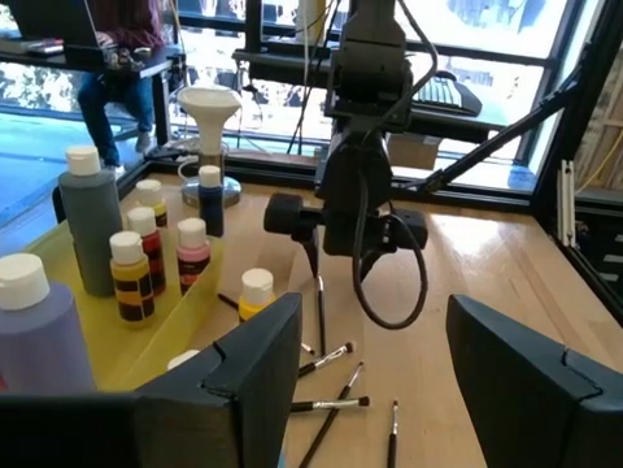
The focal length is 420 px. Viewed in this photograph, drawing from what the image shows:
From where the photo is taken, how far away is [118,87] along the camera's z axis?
2.324m

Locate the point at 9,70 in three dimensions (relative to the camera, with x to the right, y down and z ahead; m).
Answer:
(-2.169, -1.173, 3.132)

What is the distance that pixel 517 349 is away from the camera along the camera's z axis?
0.236 ft

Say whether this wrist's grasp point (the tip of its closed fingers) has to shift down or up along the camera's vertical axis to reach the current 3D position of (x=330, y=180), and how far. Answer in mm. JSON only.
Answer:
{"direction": "up", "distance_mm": 68}

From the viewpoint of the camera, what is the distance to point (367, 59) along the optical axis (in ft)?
1.293

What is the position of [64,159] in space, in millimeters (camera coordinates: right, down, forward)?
(-1609, -487, 2819)

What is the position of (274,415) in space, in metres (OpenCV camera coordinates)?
(-0.007, 0.034, 0.079)

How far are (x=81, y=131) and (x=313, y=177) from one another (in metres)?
3.087

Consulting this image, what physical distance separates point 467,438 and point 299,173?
559 mm

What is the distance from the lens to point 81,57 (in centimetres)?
184.4

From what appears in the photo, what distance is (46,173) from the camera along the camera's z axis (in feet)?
8.648

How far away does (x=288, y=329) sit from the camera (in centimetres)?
8.7

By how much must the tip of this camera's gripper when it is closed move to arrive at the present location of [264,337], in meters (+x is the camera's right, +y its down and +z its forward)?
(-0.025, -0.001, -0.030)

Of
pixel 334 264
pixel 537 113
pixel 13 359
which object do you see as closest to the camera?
pixel 13 359

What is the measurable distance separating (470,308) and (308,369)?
336mm

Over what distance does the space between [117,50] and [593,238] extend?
2035mm

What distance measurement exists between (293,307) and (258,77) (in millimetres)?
1188

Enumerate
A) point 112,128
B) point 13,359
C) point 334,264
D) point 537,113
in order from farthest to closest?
1. point 112,128
2. point 537,113
3. point 334,264
4. point 13,359

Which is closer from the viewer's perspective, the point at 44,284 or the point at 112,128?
the point at 44,284

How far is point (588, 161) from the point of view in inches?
125.25

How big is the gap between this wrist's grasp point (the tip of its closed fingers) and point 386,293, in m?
0.429

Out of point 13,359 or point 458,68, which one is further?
point 458,68

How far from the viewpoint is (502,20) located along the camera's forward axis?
119.61 inches

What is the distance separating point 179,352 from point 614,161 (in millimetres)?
3767

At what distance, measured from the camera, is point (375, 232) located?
42.1 cm

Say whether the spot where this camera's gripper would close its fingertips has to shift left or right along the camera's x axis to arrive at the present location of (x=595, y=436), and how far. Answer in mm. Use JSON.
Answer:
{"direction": "right", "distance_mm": 21}

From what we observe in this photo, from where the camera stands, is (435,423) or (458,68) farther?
(458,68)
